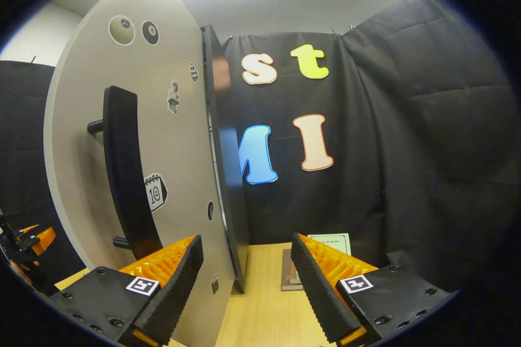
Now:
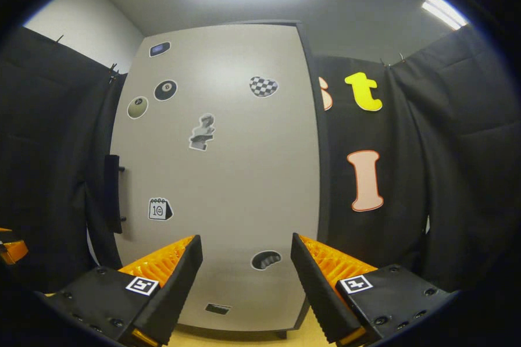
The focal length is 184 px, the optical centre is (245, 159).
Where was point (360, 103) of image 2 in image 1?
[305, 72]
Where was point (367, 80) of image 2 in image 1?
[313, 51]
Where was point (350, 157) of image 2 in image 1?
[295, 121]
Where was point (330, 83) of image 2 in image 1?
[276, 57]
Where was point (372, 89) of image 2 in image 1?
[318, 59]
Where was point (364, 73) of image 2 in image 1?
[311, 45]
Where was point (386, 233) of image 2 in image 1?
[343, 195]
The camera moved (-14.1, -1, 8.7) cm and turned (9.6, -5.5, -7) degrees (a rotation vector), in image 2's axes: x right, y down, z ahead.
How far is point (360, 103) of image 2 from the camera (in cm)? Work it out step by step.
In image 1: (305, 72)
Lens distortion: too large to triangulate
Depth by eye ≈ 76.9 cm
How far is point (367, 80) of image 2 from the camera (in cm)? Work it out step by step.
In image 1: (313, 51)
Lens distortion: too large to triangulate
Depth by eye ≈ 78.1 cm
